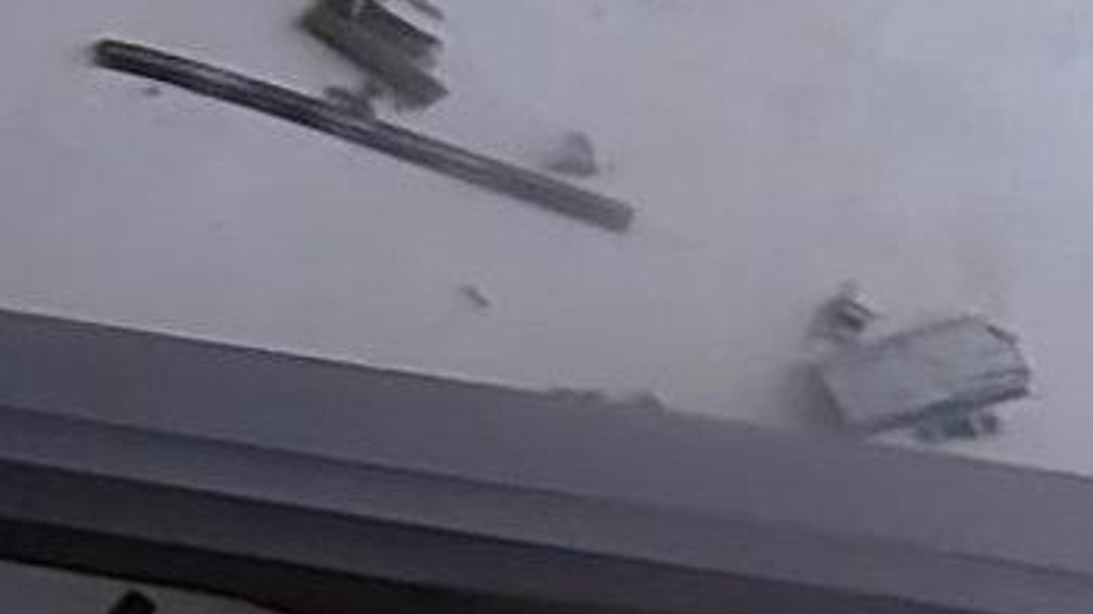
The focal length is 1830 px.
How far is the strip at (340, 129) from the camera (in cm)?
73.1
